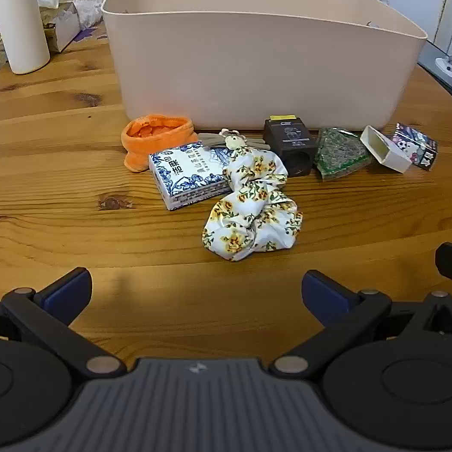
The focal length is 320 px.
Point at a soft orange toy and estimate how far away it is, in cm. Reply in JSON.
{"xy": [165, 130], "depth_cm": 27.5}
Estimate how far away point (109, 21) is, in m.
0.21
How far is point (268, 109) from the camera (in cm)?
26.9
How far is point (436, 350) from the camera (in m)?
0.05
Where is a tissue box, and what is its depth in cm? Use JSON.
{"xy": [186, 173], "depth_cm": 23.1}
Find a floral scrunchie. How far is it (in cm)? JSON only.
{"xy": [256, 217], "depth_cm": 19.6}
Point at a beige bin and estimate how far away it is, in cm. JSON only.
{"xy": [219, 49], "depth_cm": 22.2}
